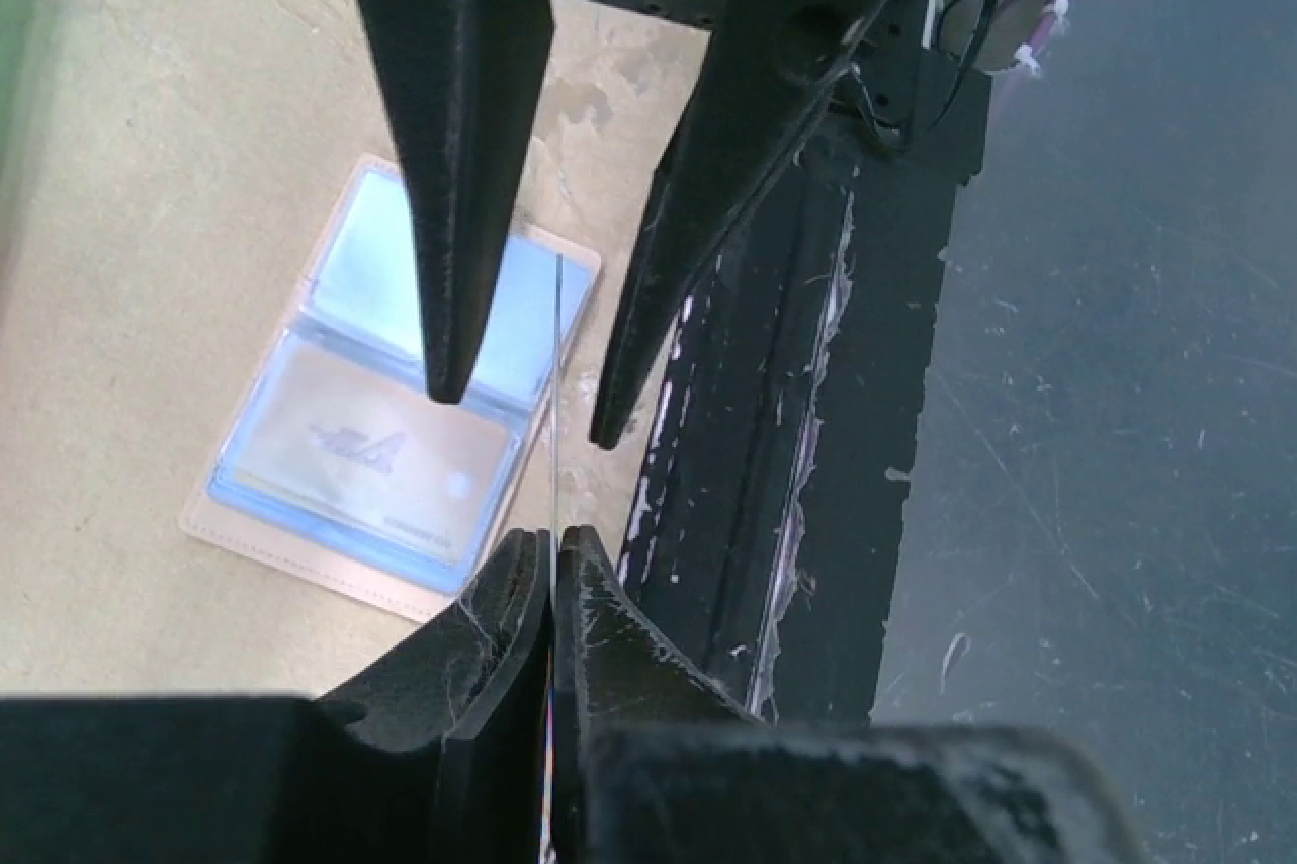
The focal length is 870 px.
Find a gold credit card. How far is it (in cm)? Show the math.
Pixel: (383, 458)
Edges: (255, 405), (490, 499)
Apparent size = sqrt((490 - 255)**2 + (499 - 405)**2) = 253 px
Real size ~ 9.1 cm
Distance = focal length * real size / apparent size = 870 * 9.1 / 253 = 31.3 cm
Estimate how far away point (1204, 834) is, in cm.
36.2
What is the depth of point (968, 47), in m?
0.421
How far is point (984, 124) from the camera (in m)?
0.413
